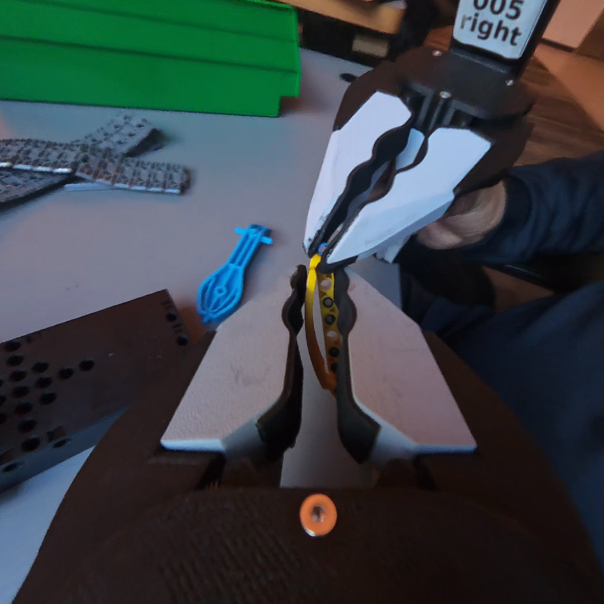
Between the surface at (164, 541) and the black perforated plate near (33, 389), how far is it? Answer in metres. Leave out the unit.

0.132

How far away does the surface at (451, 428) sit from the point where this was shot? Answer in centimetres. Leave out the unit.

6.5

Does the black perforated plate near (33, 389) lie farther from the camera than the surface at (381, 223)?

Yep.

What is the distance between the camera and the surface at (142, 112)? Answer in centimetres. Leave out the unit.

32.4

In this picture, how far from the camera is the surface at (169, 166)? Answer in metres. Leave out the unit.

0.273

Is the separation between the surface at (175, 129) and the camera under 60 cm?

Yep.

